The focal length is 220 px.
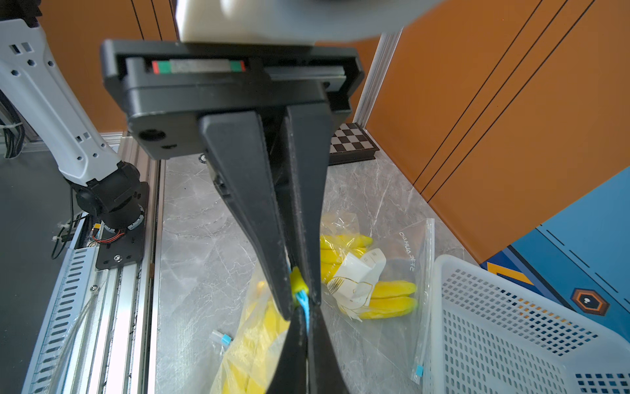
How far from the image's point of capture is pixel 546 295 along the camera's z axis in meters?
0.470

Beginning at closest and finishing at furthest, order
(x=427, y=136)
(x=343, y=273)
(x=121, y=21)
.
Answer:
(x=343, y=273)
(x=121, y=21)
(x=427, y=136)

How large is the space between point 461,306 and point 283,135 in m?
0.545

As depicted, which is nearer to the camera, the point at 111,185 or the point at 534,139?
the point at 111,185

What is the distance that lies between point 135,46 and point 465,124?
2.247ft

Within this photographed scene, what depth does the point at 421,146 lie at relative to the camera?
0.694 meters

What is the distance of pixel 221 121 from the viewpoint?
7.6cm

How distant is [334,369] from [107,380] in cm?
44.0

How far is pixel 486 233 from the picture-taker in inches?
22.08

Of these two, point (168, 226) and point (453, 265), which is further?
point (168, 226)

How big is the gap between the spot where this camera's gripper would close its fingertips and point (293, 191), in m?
0.052

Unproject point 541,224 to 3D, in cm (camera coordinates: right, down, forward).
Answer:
(48.8, 6.2, 46.1)

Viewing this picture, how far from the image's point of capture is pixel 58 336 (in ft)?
1.098

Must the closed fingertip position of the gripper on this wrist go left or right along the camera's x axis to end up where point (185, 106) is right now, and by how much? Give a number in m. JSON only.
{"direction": "left", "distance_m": 0.042}

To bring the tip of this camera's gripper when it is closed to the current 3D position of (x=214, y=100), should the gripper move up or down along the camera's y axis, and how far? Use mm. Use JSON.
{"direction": "up", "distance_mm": 81}

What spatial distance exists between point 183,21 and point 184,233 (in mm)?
475

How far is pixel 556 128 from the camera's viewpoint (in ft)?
1.375

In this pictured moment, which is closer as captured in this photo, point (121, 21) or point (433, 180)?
point (121, 21)

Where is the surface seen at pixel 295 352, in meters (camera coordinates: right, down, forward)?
(-0.004, 0.046, 0.068)

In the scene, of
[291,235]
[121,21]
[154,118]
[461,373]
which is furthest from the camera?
[121,21]

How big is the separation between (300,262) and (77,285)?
50.3cm

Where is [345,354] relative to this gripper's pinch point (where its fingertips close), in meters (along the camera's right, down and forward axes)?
(0.065, 0.213, 0.290)

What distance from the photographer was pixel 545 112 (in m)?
0.428

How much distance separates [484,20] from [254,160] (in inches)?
26.87

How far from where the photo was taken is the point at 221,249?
468 millimetres

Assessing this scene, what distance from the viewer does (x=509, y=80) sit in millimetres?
470

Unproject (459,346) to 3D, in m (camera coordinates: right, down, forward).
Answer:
(0.289, 0.273, 0.420)
